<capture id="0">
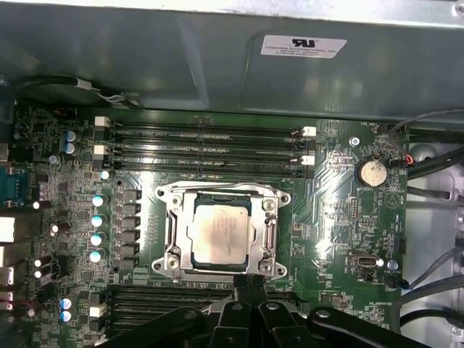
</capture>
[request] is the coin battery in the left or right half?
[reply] right
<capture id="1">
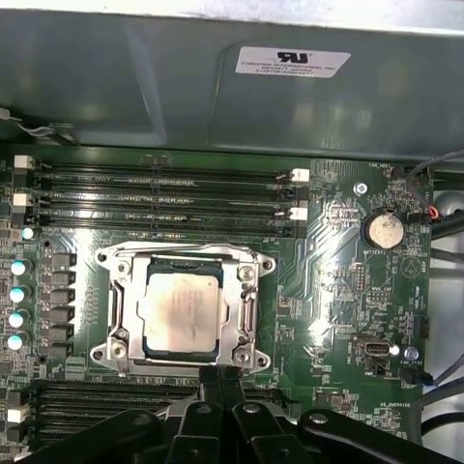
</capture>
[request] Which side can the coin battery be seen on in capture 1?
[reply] right
